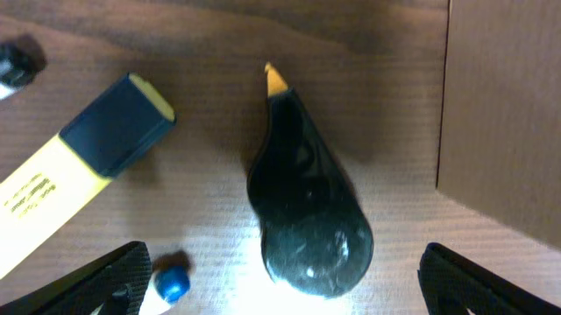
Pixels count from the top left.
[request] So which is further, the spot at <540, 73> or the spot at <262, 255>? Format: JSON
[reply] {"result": "spot at <262, 255>"}
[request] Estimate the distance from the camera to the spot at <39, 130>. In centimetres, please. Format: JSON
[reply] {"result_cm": 11.3}
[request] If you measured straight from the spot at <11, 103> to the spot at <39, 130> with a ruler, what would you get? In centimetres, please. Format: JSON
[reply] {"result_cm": 1.4}
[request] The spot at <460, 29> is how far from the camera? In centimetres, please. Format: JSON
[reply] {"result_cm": 11.4}
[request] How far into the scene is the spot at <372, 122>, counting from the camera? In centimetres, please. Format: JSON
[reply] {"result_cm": 12.5}
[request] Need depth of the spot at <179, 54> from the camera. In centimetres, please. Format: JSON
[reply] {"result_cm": 11.3}
